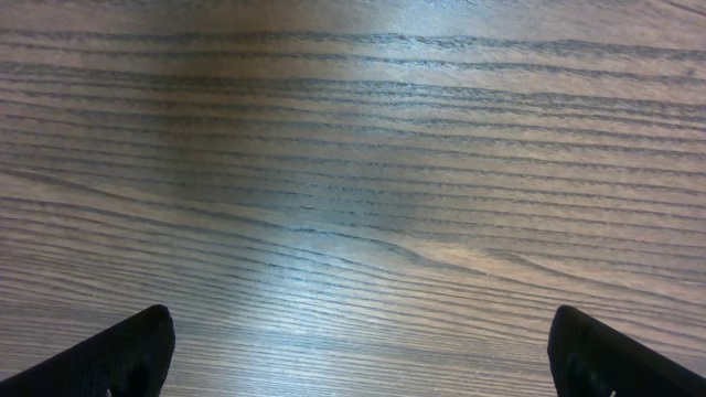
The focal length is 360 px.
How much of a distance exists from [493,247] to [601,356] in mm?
115

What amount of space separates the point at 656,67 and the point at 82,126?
0.785ft

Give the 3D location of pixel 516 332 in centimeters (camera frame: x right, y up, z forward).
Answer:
(9.6, -7.8, 21.0)

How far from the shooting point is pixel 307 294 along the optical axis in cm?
18.7

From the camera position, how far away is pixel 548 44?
0.14m

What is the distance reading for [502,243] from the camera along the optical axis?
18.2 cm

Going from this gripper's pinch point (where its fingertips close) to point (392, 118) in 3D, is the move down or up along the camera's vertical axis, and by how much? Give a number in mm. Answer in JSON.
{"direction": "up", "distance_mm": 68}

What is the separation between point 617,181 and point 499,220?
5.9 cm

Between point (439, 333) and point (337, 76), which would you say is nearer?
point (337, 76)

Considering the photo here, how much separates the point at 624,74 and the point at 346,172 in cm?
12.5

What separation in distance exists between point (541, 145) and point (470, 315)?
0.10 meters

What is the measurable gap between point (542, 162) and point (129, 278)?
0.20 metres

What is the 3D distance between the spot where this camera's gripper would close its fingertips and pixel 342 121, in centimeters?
8.6

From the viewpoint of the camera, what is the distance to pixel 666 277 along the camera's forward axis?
0.20m

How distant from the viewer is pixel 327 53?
0.455 feet

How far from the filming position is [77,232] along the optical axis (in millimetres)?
162

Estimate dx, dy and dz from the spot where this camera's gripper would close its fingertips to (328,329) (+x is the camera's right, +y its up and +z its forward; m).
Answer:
(-0.013, -0.038, 0.103)

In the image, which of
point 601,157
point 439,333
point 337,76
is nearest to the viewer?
point 337,76

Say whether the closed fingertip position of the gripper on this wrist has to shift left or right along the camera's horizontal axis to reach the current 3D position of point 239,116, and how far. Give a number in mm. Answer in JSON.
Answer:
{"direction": "left", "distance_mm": 46}

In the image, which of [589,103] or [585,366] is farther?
[589,103]

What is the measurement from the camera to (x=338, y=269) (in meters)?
0.18

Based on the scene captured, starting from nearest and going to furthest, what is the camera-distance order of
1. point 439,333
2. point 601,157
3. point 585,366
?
point 585,366
point 601,157
point 439,333

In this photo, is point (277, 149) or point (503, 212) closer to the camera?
point (277, 149)

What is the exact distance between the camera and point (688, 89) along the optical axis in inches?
6.11

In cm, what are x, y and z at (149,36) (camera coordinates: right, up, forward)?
(-7.6, 6.0, 13.2)

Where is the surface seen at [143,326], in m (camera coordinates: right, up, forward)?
(-0.046, -0.028, 0.078)

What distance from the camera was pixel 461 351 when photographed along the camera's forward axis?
21.3 centimetres
